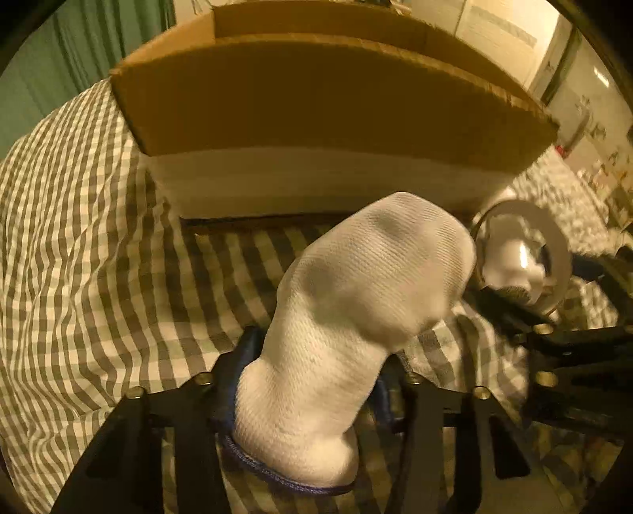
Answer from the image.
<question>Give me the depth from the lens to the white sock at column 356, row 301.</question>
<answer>About 7.6 cm from the camera.</answer>
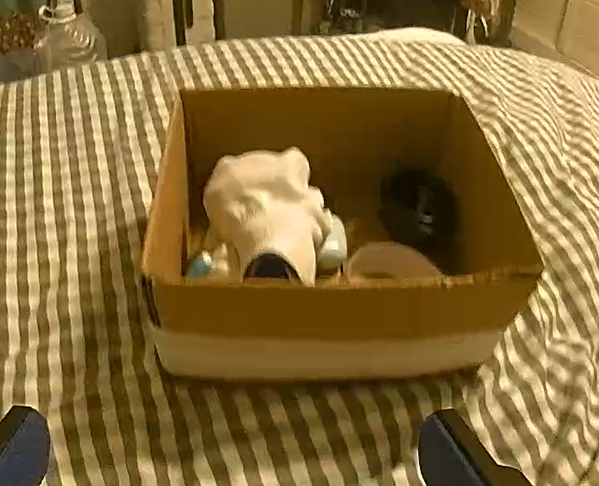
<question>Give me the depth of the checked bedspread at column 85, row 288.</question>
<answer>About 37.1 cm from the camera.</answer>
